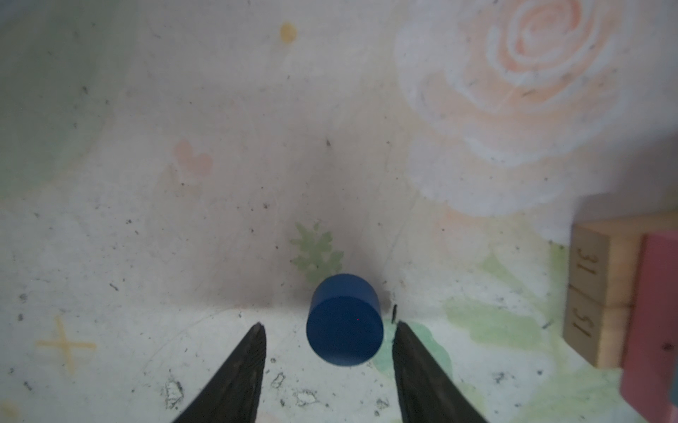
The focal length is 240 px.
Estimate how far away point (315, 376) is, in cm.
11.5
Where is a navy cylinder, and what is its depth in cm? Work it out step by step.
Location: (344, 326)
Opposite edges: (307, 319), (381, 319)
Size in the image = 381 - 307 = 74 px
Real size ≈ 2.8 cm
Depth = focal length · real size / size in the image = 240 · 2.8 / 74 = 9.1 cm
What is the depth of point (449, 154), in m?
0.090
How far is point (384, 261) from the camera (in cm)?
10.0
